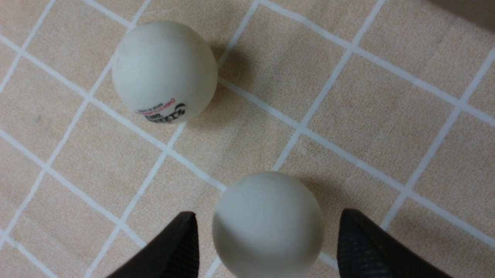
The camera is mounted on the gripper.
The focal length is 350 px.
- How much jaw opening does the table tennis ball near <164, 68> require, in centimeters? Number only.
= 3.9
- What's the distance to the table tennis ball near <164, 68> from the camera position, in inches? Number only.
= 4.9
